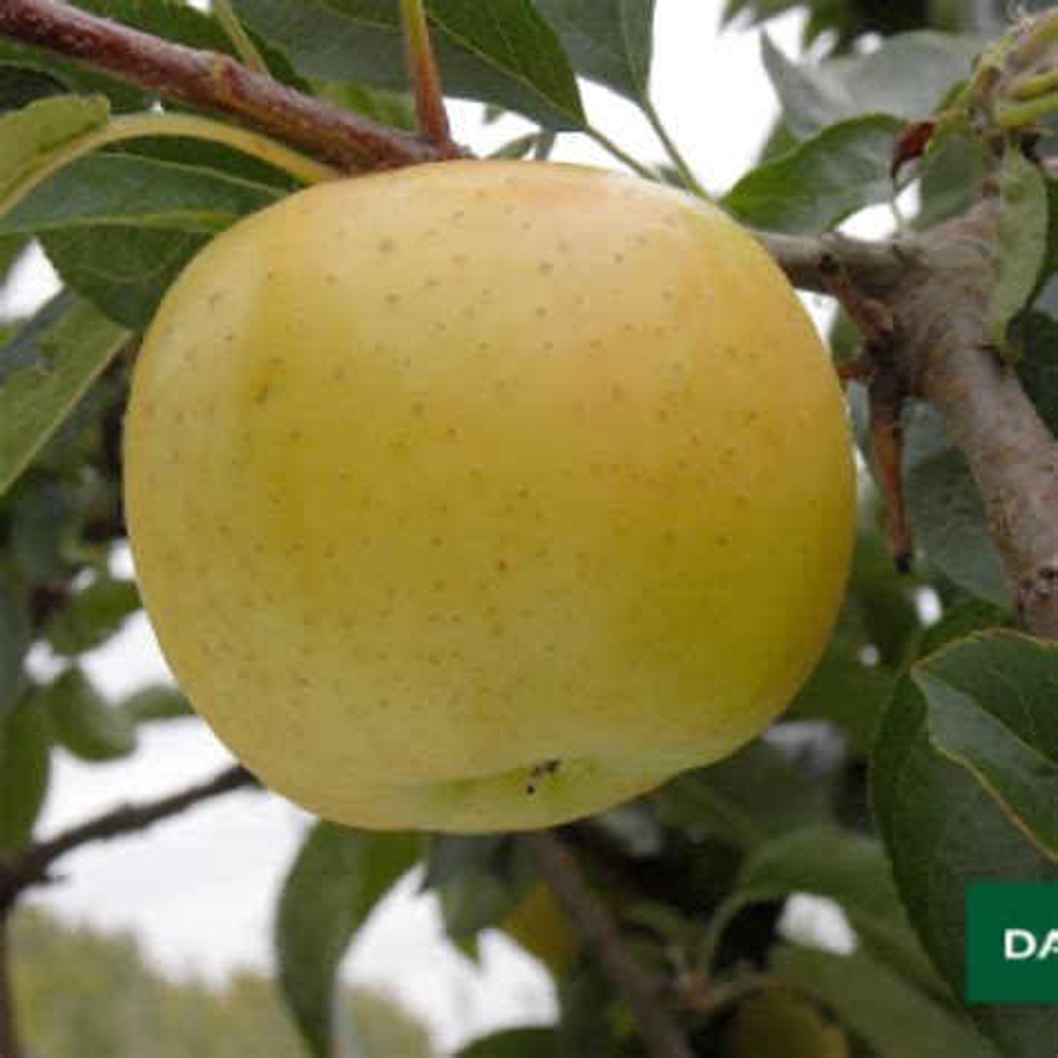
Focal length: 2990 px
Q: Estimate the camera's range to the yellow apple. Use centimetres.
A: 31.2 cm
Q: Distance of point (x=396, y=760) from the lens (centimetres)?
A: 32.9 cm
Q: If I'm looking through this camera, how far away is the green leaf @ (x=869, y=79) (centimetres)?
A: 49.8 cm
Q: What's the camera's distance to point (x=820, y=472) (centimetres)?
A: 33.3 cm
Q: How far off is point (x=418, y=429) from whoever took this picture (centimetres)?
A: 31.3 cm
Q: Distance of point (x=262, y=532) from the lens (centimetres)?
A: 31.8 cm
